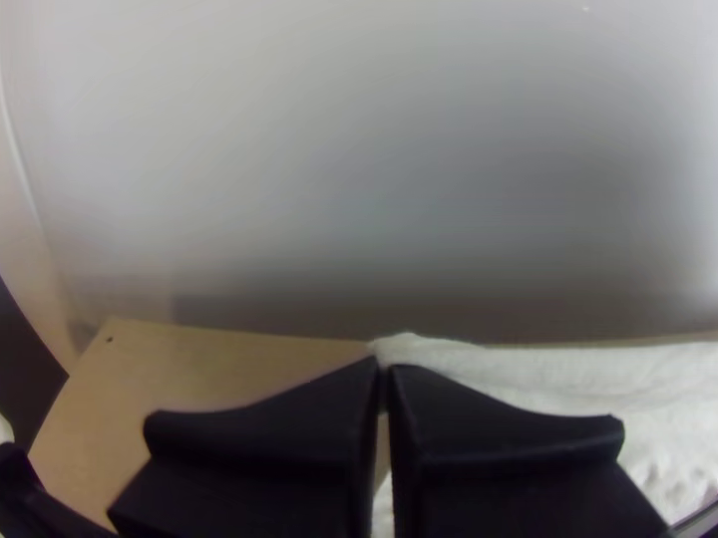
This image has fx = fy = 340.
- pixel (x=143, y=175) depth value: 29.8cm
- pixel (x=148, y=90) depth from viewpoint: 24.2cm
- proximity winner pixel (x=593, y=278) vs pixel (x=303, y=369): pixel (x=303, y=369)
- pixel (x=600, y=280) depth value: 27.7cm
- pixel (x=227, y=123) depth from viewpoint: 25.5cm
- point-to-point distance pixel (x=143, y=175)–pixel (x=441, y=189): 29.4cm
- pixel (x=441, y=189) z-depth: 26.0cm
